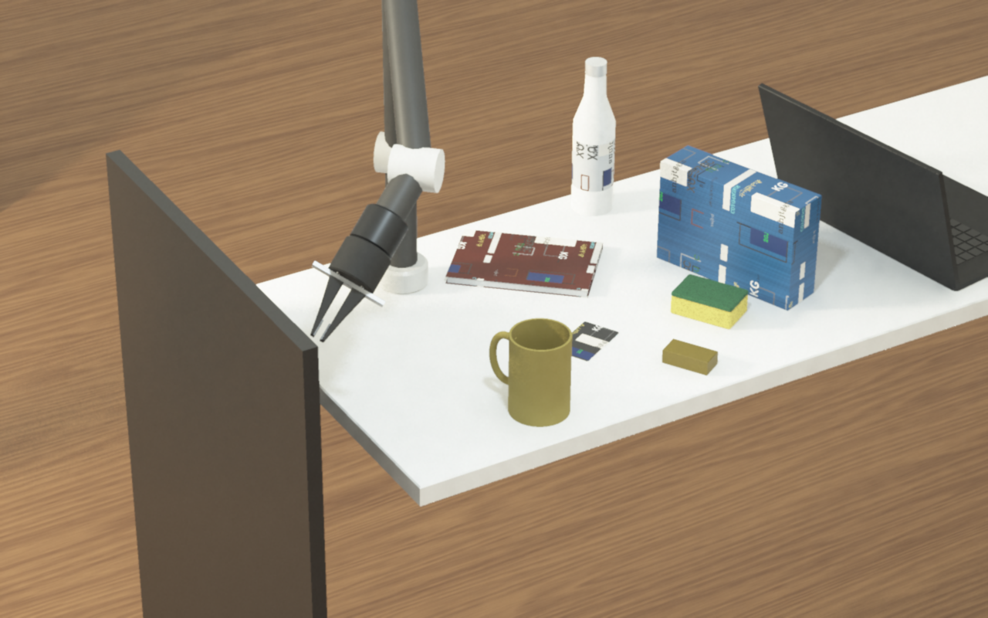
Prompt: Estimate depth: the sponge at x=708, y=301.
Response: Around 11.3 ft.

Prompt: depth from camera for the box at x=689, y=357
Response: Around 11.0 ft.

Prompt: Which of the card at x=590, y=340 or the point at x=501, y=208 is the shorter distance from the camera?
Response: The card at x=590, y=340.

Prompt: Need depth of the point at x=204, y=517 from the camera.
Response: Around 11.1 ft.

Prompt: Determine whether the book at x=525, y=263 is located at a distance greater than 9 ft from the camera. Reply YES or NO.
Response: YES.

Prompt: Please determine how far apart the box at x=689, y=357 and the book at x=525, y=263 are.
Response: Around 1.1 ft.

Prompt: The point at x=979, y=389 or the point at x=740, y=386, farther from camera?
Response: The point at x=979, y=389.

